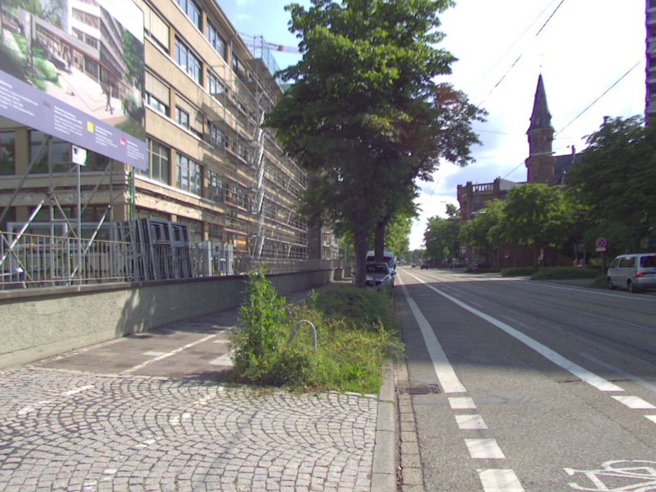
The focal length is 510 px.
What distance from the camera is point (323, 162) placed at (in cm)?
1668

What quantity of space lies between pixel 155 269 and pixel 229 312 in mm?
2417

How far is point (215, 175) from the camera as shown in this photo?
40.9 m

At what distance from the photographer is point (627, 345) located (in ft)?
27.8

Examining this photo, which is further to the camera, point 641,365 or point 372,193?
point 372,193

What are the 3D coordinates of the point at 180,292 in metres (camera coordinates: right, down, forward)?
(-3.43, 1.05, 11.70)

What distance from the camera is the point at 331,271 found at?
4180 centimetres

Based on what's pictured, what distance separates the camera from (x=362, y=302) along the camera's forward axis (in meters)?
11.0

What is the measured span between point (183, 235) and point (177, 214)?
18.5 meters

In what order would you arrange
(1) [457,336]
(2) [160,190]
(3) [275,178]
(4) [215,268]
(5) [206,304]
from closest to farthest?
(1) [457,336] < (5) [206,304] < (4) [215,268] < (2) [160,190] < (3) [275,178]

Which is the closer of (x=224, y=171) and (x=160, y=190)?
(x=160, y=190)

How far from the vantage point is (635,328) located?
11.0 meters

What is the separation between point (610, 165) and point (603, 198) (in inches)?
124

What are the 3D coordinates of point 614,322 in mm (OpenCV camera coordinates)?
(6573, 1726, 12153)

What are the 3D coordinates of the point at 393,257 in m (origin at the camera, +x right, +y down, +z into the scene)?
(4.22, 0.76, 34.06)

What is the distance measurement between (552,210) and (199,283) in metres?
55.1

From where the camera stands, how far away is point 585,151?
35499mm

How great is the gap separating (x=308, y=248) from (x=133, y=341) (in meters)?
70.5

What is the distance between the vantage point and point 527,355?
7973 millimetres

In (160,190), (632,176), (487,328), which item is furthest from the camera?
(632,176)

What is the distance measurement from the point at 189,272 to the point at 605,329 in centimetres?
933

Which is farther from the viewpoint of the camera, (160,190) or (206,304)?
(160,190)

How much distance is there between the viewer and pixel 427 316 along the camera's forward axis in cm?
1445
